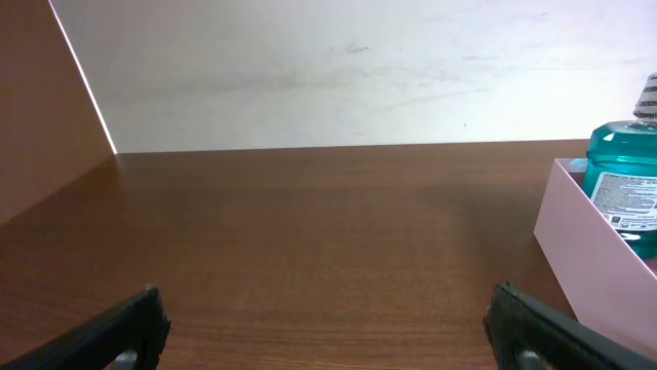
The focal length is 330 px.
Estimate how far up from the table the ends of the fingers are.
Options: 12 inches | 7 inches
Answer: 7 inches
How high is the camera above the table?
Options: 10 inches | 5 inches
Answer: 10 inches
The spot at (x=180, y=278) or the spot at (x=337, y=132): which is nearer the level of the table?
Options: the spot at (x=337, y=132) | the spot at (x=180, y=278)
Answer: the spot at (x=180, y=278)
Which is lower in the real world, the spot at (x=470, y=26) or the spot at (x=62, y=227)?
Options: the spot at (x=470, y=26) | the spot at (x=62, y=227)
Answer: the spot at (x=62, y=227)
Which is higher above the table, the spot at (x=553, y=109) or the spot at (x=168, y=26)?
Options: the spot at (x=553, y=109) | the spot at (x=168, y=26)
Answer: the spot at (x=168, y=26)
